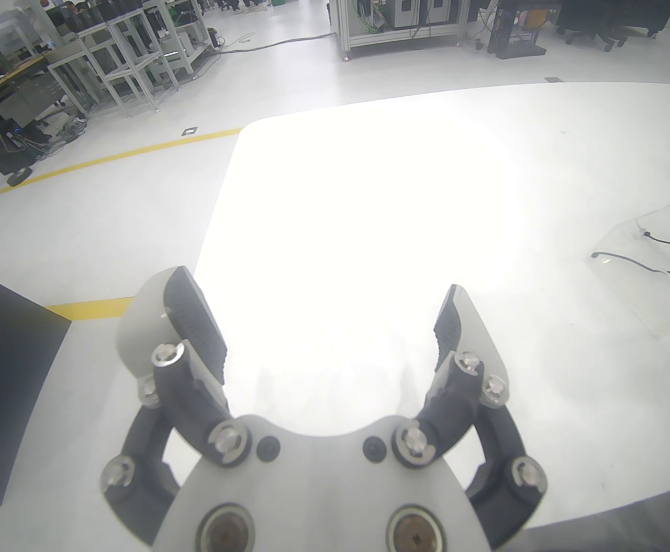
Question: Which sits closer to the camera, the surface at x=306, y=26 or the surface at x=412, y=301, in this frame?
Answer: the surface at x=412, y=301

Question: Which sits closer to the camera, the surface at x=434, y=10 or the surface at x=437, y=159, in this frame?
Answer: the surface at x=437, y=159

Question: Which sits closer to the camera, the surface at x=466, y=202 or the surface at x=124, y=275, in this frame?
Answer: the surface at x=466, y=202

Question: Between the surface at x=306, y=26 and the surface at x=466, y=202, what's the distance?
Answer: 196.4 inches

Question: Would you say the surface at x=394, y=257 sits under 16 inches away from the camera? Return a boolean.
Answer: true

